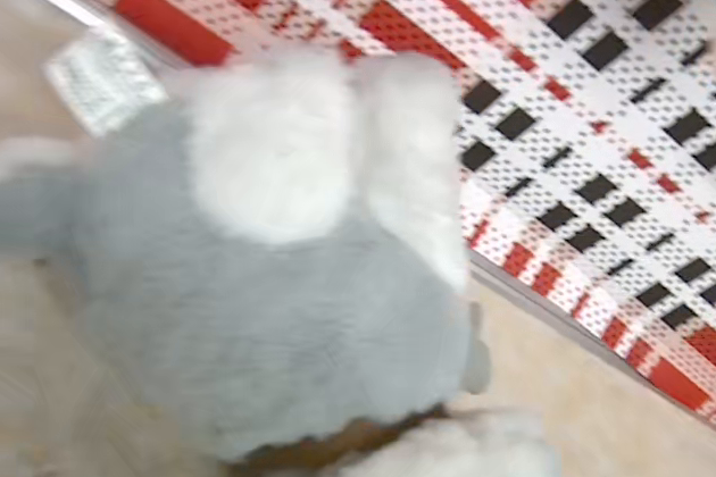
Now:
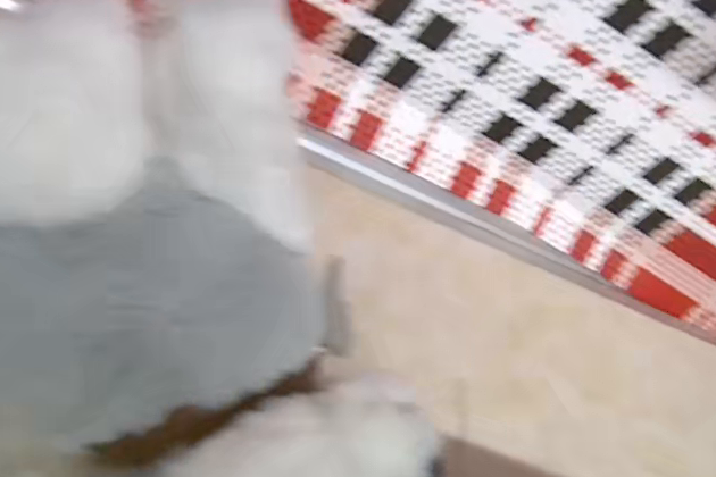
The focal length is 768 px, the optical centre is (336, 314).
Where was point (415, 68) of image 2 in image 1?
[489, 154]
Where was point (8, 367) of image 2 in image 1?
[215, 366]
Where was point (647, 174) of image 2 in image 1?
[679, 271]
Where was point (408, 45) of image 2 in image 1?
[488, 133]
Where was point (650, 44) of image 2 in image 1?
[701, 156]
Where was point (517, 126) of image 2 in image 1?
[571, 216]
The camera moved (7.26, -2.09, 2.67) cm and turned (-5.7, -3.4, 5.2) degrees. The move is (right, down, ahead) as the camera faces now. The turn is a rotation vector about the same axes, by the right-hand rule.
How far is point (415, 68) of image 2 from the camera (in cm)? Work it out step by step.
Same point in image 1: (489, 154)
Lens distortion: small, but non-square pixels can throw off triangulation
Depth ≈ 46.4 cm
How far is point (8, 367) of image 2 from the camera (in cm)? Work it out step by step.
Same point in image 1: (215, 366)
Lens distortion: small
Without the rotation = (215, 366) rotated by (5.7, 3.4, -5.2) degrees = (263, 298)
Shift in x = 263 - 8 = 255 px
Pixels from centre = 263 - 336 = -73 px
Depth = (focal length * move right - pixels from centre * move ahead) / shift = (768 * 7.26 - (-73) * 2.67) / 255 = (5575.68 - (-194.91)) / 255 = 5770.59 / 255 = 22.6 cm
